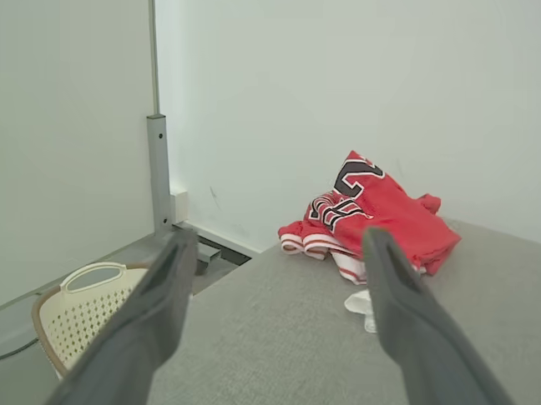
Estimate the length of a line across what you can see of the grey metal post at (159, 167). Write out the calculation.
Physical size ≈ 29.3 cm
Edge pixels: (155, 114), (164, 233)
Size in the image = √((164 - 155)² + (233 - 114)²) = 119 px
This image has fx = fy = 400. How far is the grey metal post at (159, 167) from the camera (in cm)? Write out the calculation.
Depth = focal length × physical size / size in the image = 400 × 29.3 / 119 = 98.5 cm
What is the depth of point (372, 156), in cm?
77.1
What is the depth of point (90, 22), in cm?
77.6
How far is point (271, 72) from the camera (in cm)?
84.1
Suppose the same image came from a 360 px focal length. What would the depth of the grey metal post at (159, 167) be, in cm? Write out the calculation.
Depth = focal length × physical size / size in the image = 360 × 29.3 / 119 = 88.6 cm
